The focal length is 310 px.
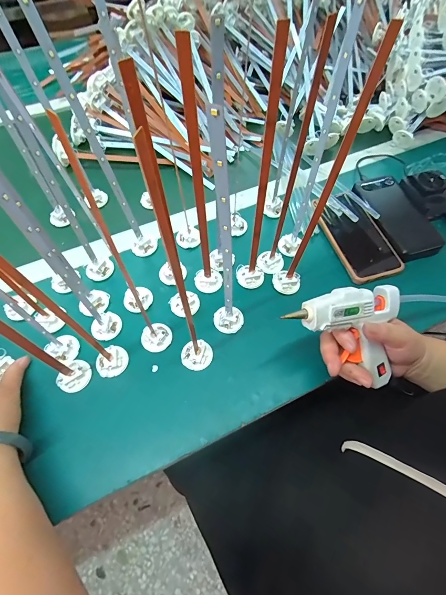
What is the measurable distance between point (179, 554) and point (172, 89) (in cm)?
113.6

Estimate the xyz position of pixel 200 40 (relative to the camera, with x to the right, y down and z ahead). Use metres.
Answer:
(-0.044, -0.517, 0.619)

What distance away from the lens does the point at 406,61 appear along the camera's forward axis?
1.795ft

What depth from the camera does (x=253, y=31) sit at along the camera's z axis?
62.9 cm

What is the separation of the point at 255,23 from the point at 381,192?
448mm

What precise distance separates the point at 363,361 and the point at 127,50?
0.65 m

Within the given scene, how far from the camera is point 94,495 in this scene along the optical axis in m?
0.32

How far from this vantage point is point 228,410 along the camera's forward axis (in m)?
0.36

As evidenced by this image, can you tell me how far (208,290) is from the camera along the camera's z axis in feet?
1.44

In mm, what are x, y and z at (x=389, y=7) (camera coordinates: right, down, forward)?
(352, -616, 651)

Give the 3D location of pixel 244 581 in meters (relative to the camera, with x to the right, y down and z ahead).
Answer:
(0.030, 0.398, 0.435)

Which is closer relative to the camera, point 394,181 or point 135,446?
point 135,446

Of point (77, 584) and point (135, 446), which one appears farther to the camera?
point (135, 446)

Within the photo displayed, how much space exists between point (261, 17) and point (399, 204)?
487 millimetres

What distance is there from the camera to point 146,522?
0.90 meters

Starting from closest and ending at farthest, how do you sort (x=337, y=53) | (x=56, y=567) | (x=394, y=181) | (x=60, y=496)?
1. (x=56, y=567)
2. (x=60, y=496)
3. (x=394, y=181)
4. (x=337, y=53)

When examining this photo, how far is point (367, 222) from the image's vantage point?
471 millimetres

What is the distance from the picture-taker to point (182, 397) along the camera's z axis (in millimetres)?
369

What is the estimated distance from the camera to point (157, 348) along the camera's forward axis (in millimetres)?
394

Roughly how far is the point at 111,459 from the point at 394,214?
507 millimetres

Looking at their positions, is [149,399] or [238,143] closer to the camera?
[149,399]

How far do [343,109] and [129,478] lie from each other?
714 mm

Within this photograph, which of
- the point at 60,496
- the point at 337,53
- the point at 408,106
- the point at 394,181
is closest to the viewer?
the point at 60,496
